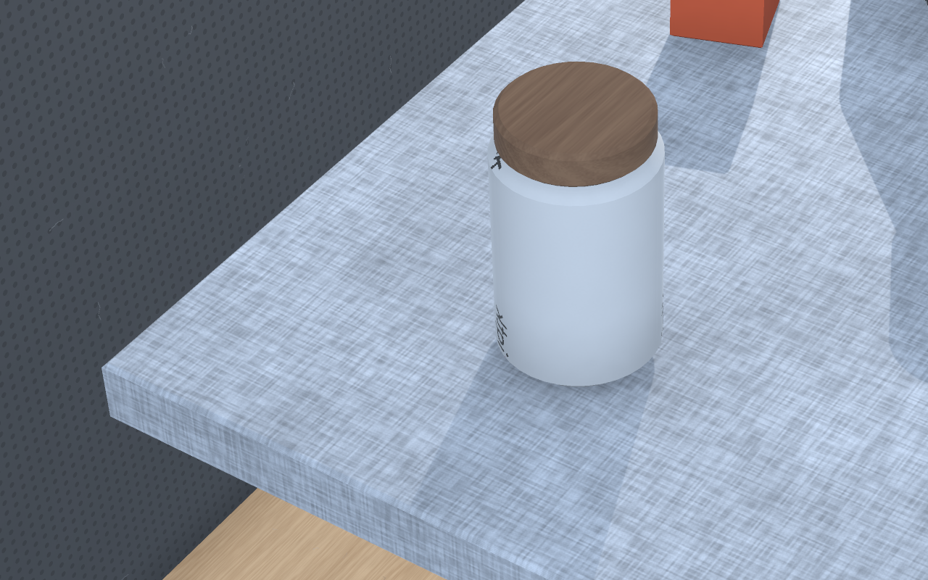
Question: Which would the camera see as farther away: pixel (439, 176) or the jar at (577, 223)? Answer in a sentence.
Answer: Pixel (439, 176) is the farther one.

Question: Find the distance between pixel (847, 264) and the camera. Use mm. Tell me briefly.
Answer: Roughly 1026mm from the viewpoint.

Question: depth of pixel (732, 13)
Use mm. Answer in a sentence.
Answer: It's roughly 1131mm from the lens.

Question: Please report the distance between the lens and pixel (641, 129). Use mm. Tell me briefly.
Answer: Close to 912mm.

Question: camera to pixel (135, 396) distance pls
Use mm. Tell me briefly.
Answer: 998mm, roughly.

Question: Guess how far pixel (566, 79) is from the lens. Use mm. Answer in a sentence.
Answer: Pixel (566, 79) sits about 937mm away.

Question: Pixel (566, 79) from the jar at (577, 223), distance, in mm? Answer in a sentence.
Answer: They're about 56mm apart.

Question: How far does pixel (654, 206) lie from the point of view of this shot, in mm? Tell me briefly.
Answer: Roughly 933mm.

